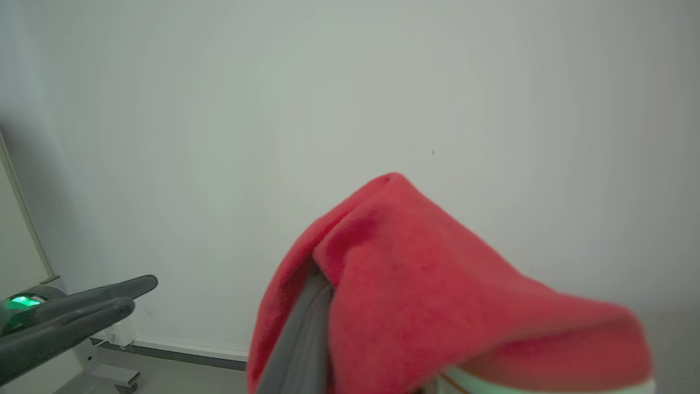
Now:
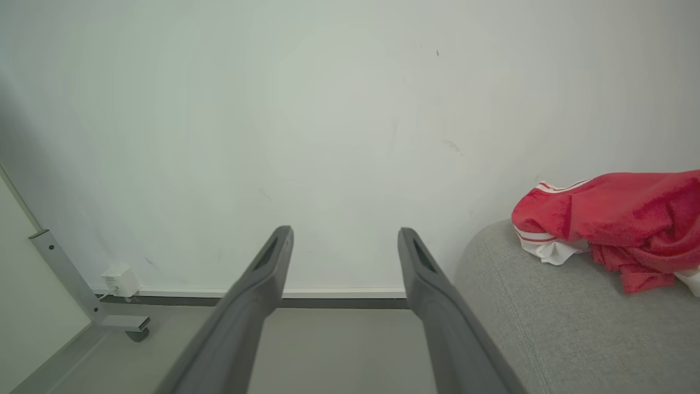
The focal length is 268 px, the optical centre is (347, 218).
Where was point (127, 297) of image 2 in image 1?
[122, 346]
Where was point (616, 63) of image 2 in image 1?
[608, 172]
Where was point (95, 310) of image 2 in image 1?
[89, 358]
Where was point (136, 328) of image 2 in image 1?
[126, 383]
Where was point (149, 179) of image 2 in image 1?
[161, 237]
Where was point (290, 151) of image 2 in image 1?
[294, 226]
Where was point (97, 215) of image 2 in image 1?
[107, 264]
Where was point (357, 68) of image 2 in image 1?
[360, 161]
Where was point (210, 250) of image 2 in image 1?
[209, 309]
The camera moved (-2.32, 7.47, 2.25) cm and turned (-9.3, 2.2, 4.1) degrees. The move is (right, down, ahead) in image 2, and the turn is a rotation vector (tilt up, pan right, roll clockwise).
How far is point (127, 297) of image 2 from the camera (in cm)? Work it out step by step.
Match in image 1: (122, 346)
Lens distortion: too large to triangulate
Estimated depth ≈ 88.9 cm
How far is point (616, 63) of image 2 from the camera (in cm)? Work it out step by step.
Match in image 1: (608, 172)
Lens distortion: too large to triangulate
Estimated depth ≈ 40.6 cm
